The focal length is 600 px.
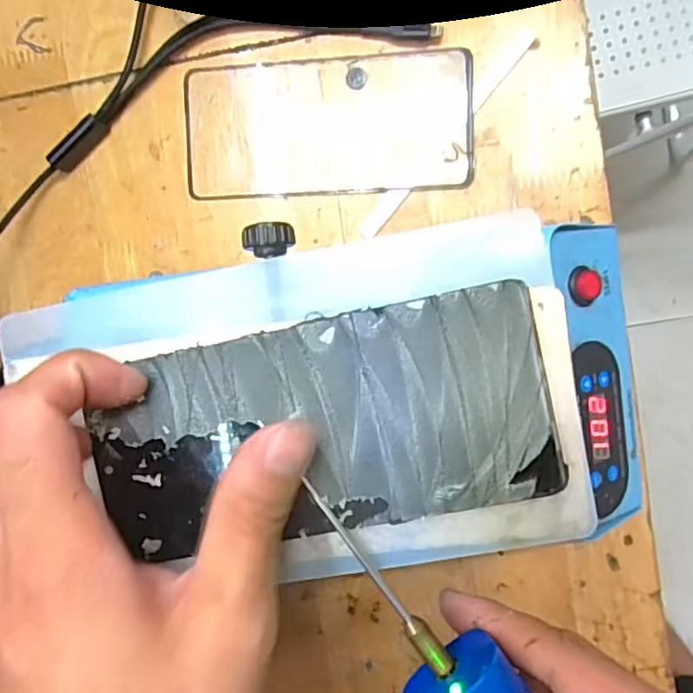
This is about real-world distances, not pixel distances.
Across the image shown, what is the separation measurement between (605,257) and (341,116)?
0.15 m

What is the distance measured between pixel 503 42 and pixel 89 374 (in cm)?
26.0

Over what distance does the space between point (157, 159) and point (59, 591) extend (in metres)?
0.24

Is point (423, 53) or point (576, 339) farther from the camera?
point (423, 53)

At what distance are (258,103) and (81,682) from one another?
0.28 m

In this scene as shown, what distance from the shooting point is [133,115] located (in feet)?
1.09

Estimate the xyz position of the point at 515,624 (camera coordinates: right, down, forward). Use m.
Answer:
(0.055, 0.091, 0.198)

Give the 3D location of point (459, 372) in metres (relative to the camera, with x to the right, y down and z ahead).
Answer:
(0.036, 0.008, 0.191)

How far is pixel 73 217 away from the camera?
340 mm

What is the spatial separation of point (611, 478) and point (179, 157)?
0.894 feet

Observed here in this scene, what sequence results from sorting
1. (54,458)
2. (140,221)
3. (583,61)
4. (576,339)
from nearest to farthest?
(54,458)
(576,339)
(583,61)
(140,221)

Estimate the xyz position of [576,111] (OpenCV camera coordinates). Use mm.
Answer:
(117, -120, 308)

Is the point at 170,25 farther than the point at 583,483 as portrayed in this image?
Yes

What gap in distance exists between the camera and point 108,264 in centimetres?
34.2

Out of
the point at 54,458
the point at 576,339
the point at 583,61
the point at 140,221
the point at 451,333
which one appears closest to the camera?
the point at 54,458

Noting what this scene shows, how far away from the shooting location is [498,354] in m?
0.19

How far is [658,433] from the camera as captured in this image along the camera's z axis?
1001mm

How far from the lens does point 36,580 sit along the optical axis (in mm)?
157

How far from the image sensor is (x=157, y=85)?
1.081 ft

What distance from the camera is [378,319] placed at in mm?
193

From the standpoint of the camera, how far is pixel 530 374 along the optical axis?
18.8 cm

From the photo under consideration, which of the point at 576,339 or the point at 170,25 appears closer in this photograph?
the point at 576,339

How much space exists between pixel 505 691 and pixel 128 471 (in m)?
0.14
